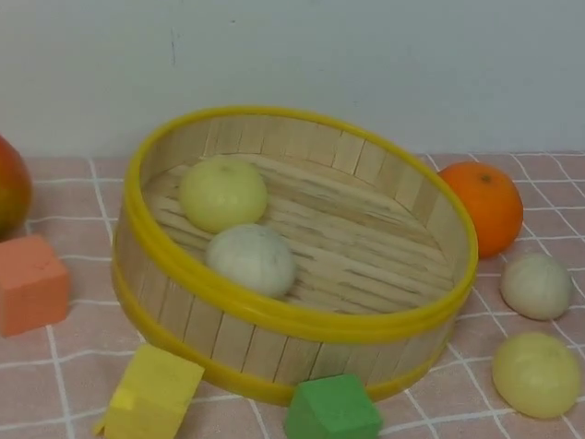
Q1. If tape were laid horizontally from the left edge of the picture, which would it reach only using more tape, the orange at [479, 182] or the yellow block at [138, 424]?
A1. the orange

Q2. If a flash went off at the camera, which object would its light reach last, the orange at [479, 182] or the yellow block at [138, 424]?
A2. the orange

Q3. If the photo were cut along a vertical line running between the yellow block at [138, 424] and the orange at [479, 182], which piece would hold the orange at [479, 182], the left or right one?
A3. right

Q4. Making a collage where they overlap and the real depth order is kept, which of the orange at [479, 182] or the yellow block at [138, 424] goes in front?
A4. the yellow block

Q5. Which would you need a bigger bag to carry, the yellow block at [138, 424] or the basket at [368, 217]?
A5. the basket

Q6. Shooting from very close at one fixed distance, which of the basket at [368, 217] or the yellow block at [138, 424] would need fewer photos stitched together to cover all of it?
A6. the yellow block

